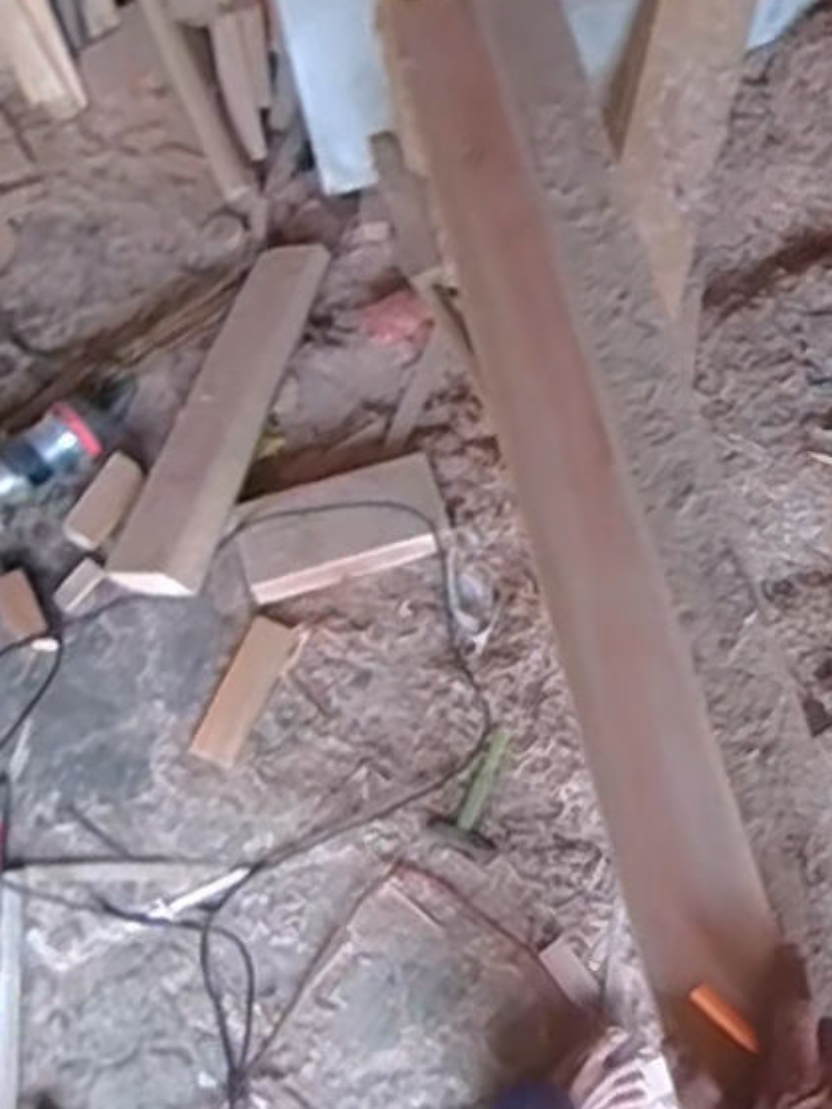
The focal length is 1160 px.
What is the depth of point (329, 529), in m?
1.454
